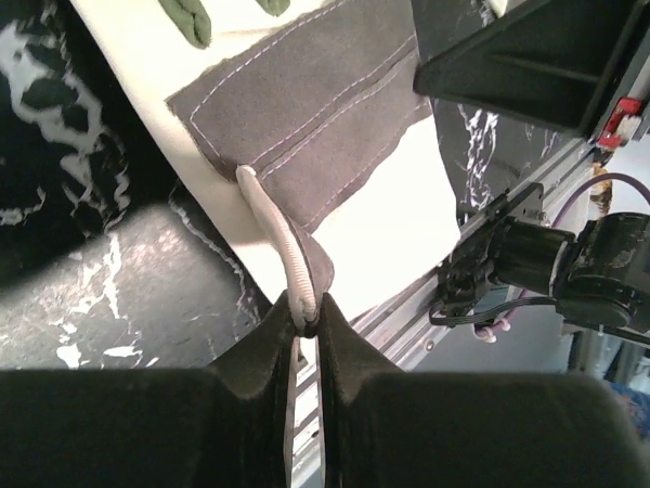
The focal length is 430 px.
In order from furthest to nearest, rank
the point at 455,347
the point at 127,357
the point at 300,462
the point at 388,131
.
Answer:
the point at 455,347 > the point at 300,462 > the point at 388,131 > the point at 127,357

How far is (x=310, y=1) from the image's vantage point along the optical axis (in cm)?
16.2

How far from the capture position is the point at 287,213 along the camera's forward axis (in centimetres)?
17.5

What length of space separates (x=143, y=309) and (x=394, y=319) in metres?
0.21

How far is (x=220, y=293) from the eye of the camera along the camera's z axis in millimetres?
209

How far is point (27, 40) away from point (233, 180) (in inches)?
3.10

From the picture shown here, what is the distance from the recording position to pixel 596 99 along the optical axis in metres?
0.18

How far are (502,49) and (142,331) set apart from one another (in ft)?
0.68

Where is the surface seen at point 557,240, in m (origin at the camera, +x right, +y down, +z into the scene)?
(0.205, -0.003, 0.380)

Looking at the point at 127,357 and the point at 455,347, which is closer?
the point at 127,357

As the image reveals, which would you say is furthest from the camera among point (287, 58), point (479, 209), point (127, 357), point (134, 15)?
point (479, 209)

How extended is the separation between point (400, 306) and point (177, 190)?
0.21 meters

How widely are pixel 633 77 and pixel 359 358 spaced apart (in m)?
0.17

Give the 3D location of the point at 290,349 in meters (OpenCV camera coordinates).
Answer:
(-0.008, 0.024, 0.097)

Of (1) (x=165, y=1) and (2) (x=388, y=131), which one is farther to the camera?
(2) (x=388, y=131)

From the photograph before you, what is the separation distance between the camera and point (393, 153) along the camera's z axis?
22.0cm

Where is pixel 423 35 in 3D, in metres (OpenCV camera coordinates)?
(0.063, -0.134, 0.274)

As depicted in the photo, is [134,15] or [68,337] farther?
[68,337]

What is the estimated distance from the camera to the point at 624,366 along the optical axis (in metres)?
1.09

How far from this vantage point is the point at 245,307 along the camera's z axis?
0.22 metres

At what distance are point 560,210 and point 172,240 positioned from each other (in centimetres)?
52.9

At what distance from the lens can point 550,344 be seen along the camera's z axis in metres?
0.68

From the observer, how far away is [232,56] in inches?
5.79
